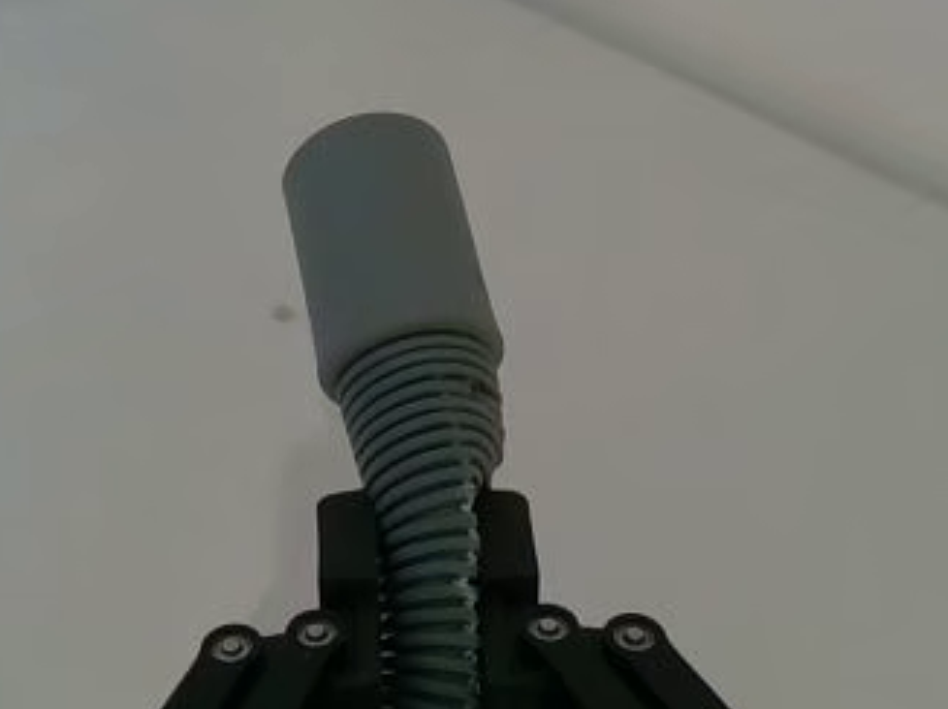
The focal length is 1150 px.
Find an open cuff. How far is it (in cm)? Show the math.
Pixel: (382, 251)
Edges: (297, 266), (471, 232)
Span in pixels = √((471 − 297)² + (266 − 232)²) = 177 px
Actual span ≈ 2.7 cm
Distance = focal length × actual span ÷ span in pixels = 1150 × 2.7 ÷ 177 = 17.5 cm
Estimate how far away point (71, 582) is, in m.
0.237
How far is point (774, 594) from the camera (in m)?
0.239
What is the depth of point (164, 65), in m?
0.344
